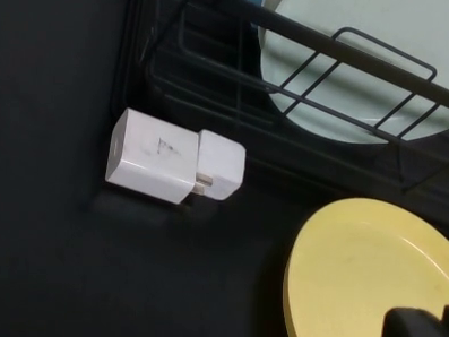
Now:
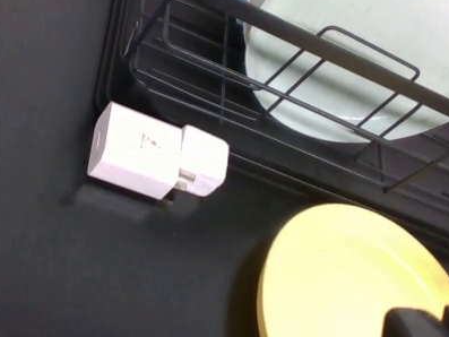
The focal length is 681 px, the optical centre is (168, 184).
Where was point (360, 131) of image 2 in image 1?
[377, 132]
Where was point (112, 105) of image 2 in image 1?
[129, 111]
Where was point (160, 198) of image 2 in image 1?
[177, 203]
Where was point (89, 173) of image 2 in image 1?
[107, 179]
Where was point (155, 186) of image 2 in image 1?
[173, 190]
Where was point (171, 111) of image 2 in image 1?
[187, 116]
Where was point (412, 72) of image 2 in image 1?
[429, 72]
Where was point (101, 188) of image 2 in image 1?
[119, 194]
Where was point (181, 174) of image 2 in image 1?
[198, 179]
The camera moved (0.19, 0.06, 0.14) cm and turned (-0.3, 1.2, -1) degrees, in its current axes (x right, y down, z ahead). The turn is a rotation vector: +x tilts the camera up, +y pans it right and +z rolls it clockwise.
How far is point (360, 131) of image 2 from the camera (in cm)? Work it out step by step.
Match in image 1: (377, 132)
Lens distortion: small
Corrected for the turn = (377, 132) rotated by (0.3, -1.2, 1) degrees = (362, 132)
Parallax in x = 362 - 360 = 2 px, too small to triangulate
Estimated depth ~ 50.3 cm
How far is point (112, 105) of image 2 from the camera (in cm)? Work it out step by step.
Match in image 1: (129, 111)
Lens distortion: small
Corrected for the turn = (129, 111) rotated by (0.3, -1.2, 1) degrees = (116, 106)
Parallax in x = 116 - 112 = 4 px, too small to triangulate
Estimated depth ~ 45.1 cm
